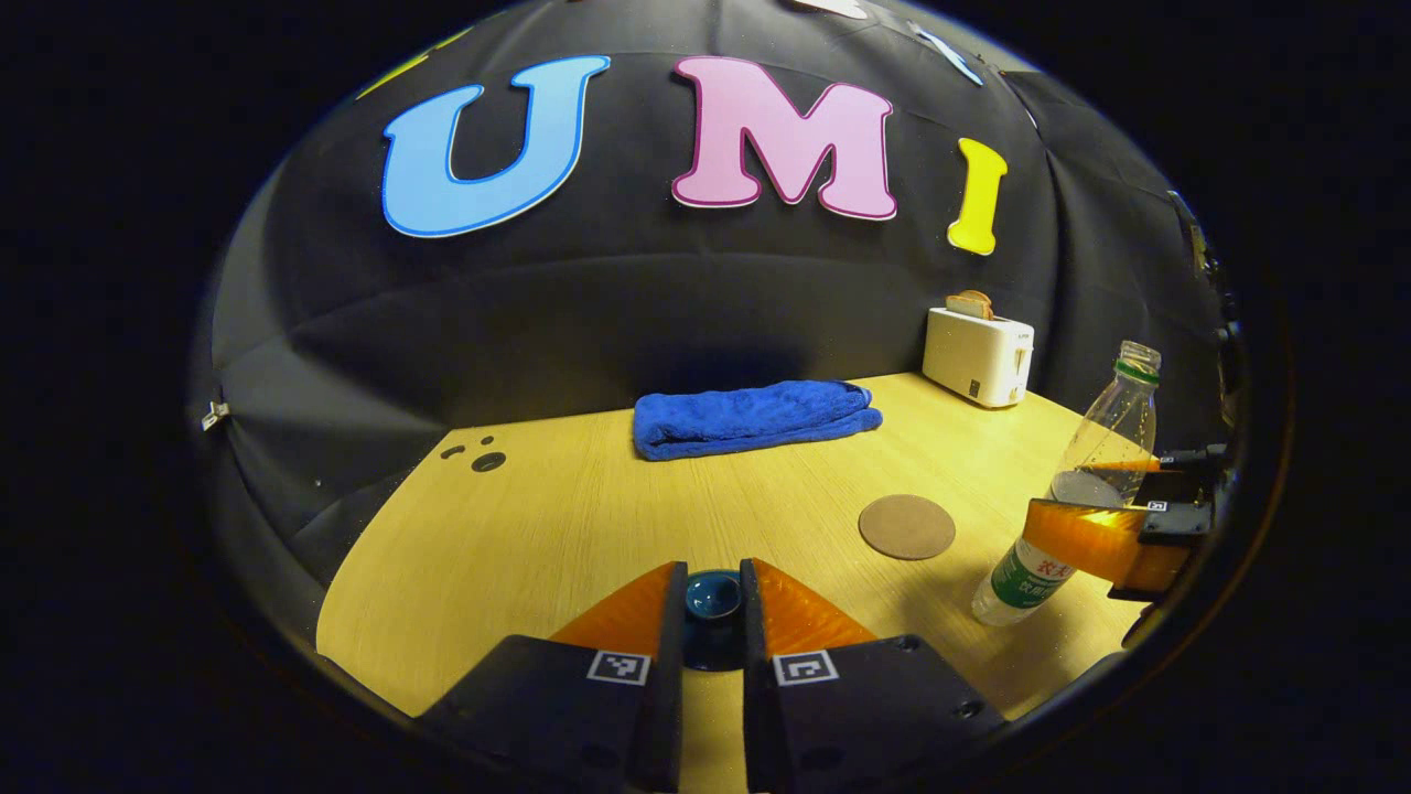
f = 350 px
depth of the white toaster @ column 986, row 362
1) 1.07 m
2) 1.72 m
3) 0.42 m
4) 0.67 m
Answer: 3
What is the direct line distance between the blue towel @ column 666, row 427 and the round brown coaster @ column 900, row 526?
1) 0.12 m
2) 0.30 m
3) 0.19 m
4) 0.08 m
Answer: 2
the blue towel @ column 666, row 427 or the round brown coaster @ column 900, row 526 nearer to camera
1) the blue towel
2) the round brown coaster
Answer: 2
